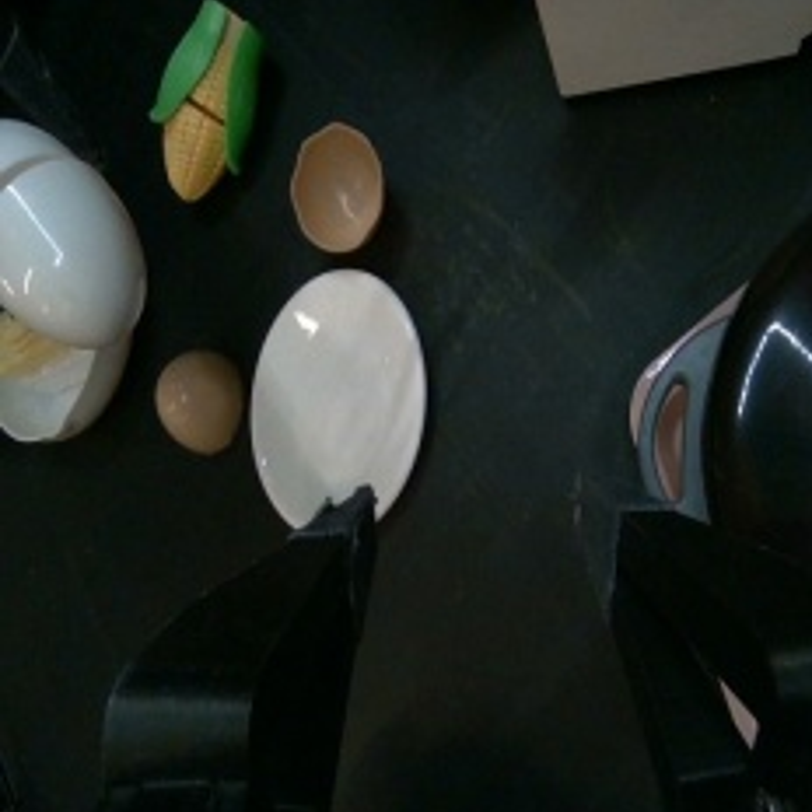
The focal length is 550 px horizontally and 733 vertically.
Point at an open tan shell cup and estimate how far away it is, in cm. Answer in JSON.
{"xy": [337, 187], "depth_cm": 26.7}
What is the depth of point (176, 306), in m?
0.337
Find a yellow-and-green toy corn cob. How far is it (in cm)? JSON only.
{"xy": [204, 92], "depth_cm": 28.7}
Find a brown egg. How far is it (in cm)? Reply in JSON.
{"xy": [197, 404], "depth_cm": 28.8}
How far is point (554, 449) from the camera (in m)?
0.237
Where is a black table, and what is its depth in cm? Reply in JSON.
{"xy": [526, 274], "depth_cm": 24.9}
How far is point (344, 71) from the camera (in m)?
0.301
